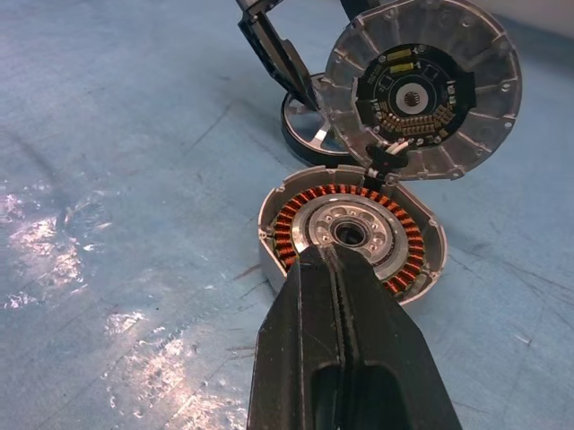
Point (198, 267) and point (457, 405): which of them is farther from the lens? point (198, 267)
point (71, 178) further than 9.4 cm from cam
(Y/N) Y
What distance separates point (43, 113) from the camera? approximately 25.2 cm
Give me the depth of point (100, 317). approximately 15.7 cm
Say the depth of point (433, 133). approximately 16.5 cm
How far off is point (492, 342) from whoever took this picture? approximately 16.5 cm
